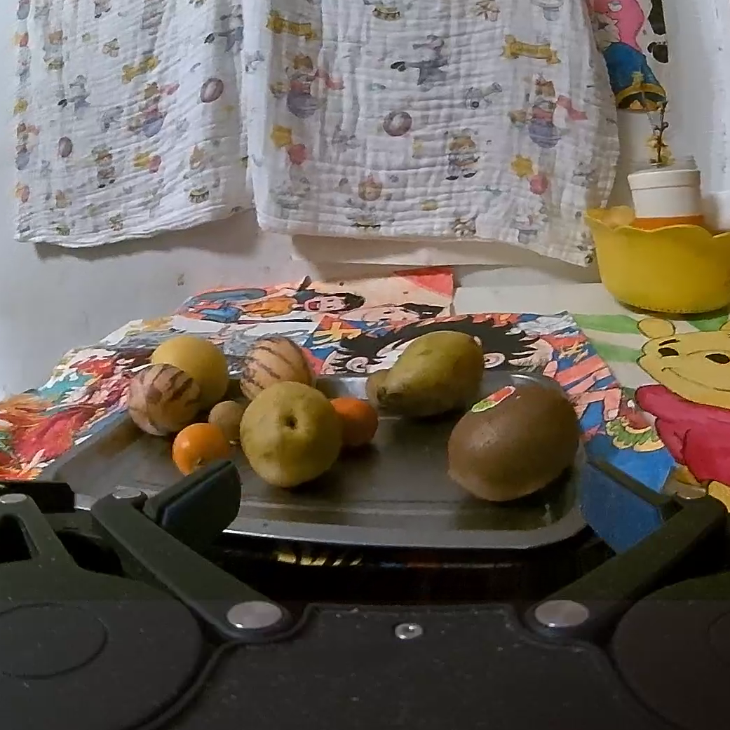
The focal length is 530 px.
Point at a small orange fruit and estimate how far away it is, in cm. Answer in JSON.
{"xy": [358, 416], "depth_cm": 30.5}
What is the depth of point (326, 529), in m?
0.21
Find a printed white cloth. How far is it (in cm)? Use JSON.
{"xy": [362, 42], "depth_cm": 59.3}
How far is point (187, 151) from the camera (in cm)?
66.1
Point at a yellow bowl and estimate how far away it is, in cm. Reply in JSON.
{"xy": [681, 267], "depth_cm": 46.1}
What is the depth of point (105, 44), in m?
0.63
